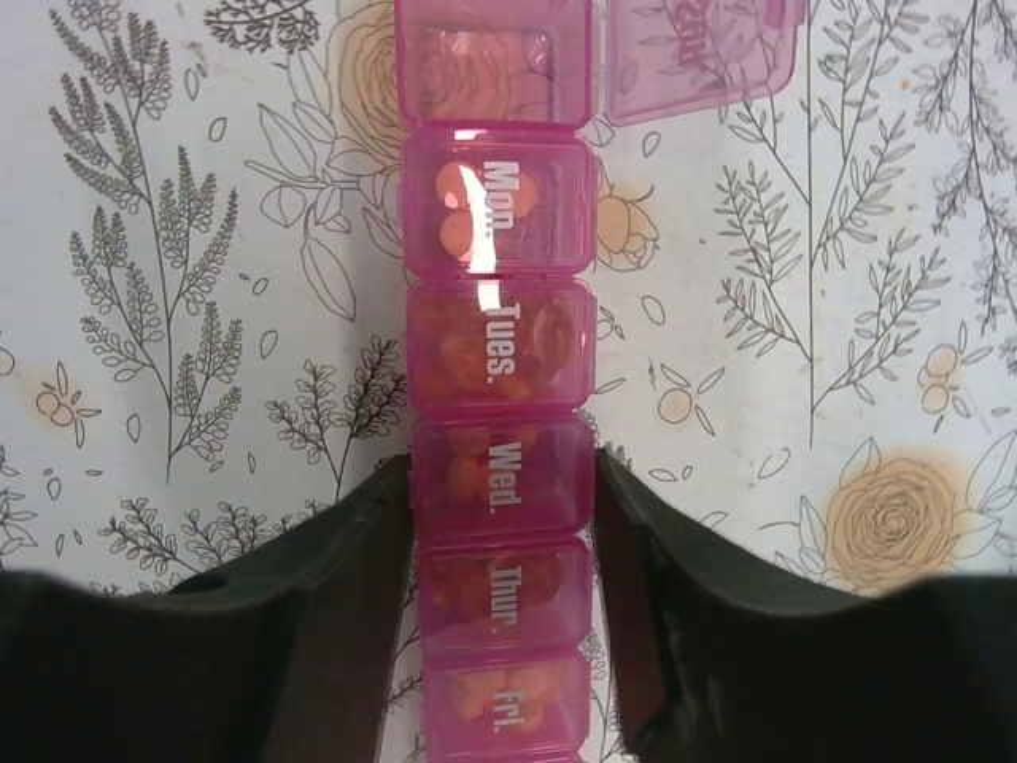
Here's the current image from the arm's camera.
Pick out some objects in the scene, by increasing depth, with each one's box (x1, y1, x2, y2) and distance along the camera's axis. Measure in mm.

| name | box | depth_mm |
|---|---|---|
| orange pill | [435, 162, 481, 210] | 121 |
| orange pill | [439, 211, 474, 262] | 123 |
| orange pill | [512, 172, 539, 218] | 124 |
| orange pill | [408, 296, 456, 331] | 125 |
| orange pill | [439, 334, 488, 391] | 127 |
| orange pill | [416, 367, 456, 402] | 128 |
| orange pill | [497, 374, 534, 401] | 129 |
| orange pill | [448, 428, 491, 456] | 130 |
| orange pill | [447, 456, 481, 502] | 131 |
| orange pill | [453, 671, 507, 709] | 141 |
| orange pill | [450, 682, 485, 722] | 142 |
| orange pill | [507, 666, 556, 703] | 143 |
| orange pill | [515, 701, 545, 733] | 144 |
| orange pill | [543, 664, 561, 704] | 144 |

